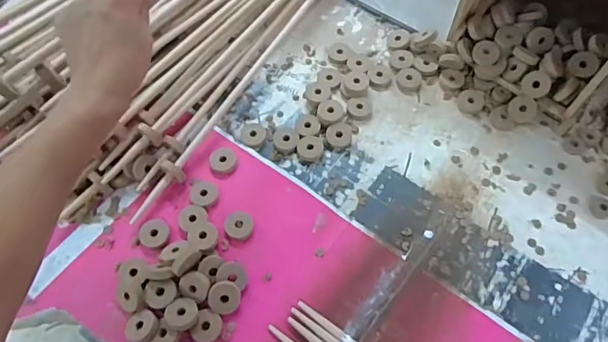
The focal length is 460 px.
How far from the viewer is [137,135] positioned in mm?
579

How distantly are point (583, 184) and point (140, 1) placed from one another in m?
0.555

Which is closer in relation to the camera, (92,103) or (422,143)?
(92,103)

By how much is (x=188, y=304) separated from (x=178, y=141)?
8.15 inches

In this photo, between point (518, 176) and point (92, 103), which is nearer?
point (92, 103)

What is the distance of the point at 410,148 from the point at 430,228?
0.115 meters

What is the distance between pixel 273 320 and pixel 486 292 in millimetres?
243

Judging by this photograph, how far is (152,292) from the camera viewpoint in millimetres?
515

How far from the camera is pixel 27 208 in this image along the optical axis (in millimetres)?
341

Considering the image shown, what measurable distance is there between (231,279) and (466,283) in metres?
0.269

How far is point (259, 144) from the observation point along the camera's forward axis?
62.0 centimetres

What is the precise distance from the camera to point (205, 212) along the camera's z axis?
1.870 ft

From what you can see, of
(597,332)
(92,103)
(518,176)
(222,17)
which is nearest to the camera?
(92,103)

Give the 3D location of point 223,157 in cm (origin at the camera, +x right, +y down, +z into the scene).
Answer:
(-10.5, -1.8, 60.6)

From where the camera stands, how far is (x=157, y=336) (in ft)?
1.633

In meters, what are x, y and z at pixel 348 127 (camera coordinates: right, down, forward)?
(0.061, -0.059, 0.630)

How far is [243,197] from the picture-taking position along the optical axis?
584mm

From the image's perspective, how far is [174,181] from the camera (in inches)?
23.02

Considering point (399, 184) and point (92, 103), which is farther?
point (399, 184)

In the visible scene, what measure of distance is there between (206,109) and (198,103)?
19 millimetres

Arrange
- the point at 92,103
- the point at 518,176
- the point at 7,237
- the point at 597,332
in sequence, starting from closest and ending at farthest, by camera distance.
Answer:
the point at 7,237, the point at 92,103, the point at 597,332, the point at 518,176

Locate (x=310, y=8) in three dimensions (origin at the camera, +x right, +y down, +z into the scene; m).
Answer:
(0.010, -0.257, 0.732)

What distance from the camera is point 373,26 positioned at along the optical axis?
0.723m
